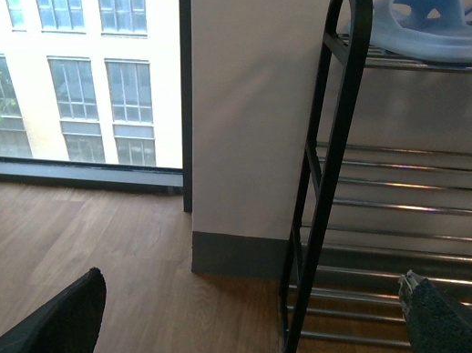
which way to nudge the arm for the pale blue-white slide sandal located at 394,25, left or right
Tell me briefly.
Should be right.
What is the forward (approach-axis) distance from the jaw tips to the pale blue-white slide sandal located at 394,25? I need it in centimeters. Roughly is fine. Tell me briefly.
The pale blue-white slide sandal located at 394,25: 35 cm.
